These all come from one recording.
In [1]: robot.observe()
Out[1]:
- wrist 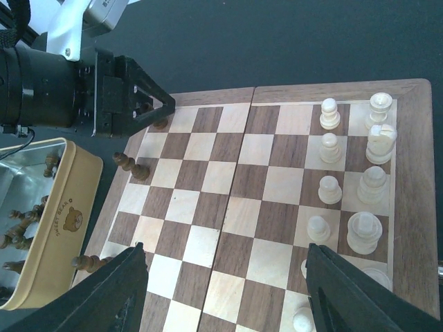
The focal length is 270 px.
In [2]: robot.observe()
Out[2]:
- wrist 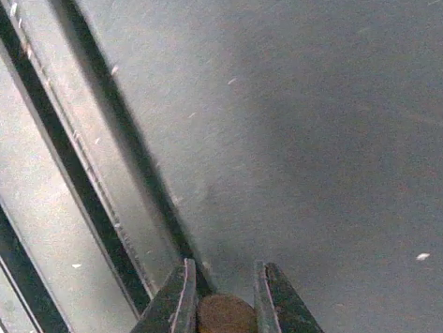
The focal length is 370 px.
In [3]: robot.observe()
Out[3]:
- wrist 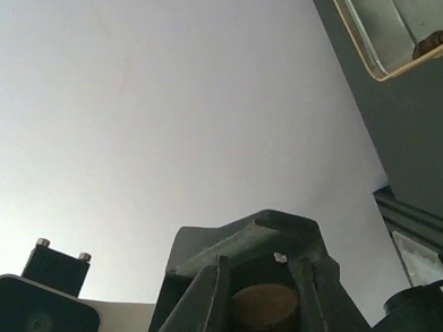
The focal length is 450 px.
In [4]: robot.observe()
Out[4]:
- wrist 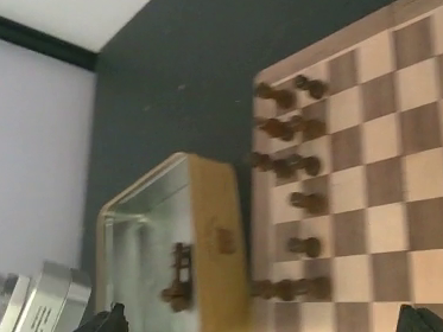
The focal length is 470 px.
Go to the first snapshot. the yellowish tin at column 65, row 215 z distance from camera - 29 cm
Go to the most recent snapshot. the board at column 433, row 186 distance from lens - 27 cm
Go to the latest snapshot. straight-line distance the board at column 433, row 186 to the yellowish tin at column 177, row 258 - 29 cm
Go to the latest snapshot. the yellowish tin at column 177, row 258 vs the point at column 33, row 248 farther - the point at column 33, row 248
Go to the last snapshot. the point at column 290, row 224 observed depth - 36 cm
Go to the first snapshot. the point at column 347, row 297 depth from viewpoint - 6 cm
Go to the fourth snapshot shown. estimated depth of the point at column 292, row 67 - 39 cm
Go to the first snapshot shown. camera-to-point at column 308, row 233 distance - 19 cm
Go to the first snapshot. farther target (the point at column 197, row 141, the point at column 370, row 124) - the point at column 197, row 141
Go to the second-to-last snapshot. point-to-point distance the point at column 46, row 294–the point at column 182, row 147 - 51 cm
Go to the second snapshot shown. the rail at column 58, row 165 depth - 11 cm
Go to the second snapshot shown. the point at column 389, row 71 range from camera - 11 cm
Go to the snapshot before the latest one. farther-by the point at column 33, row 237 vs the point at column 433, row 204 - 15 cm
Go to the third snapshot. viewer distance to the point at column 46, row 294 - 17 cm
